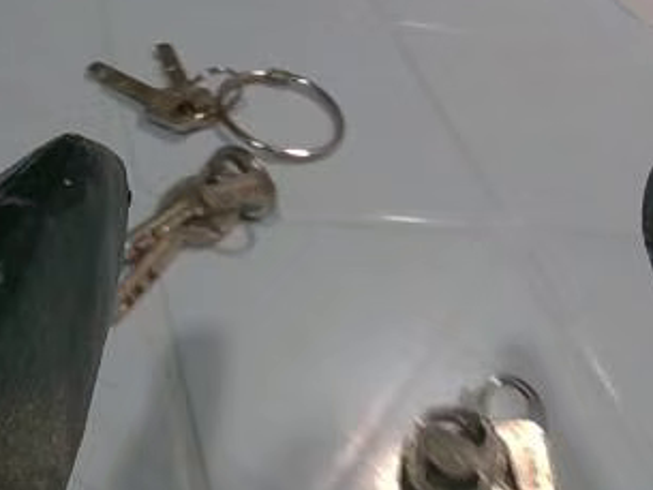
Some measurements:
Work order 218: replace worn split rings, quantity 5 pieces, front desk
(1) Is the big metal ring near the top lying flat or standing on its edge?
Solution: Lying flat
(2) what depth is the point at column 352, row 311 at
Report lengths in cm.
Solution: Approximately 22.3 cm
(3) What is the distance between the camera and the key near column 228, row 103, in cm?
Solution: Approximately 26.6 cm
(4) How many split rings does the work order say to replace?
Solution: 5 pieces
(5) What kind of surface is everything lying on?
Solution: A pale, shiny tiled surface
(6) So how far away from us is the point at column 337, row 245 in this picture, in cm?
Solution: Approximately 23.8 cm
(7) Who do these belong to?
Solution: The photo doesn't show who owns them, so I can't tell.
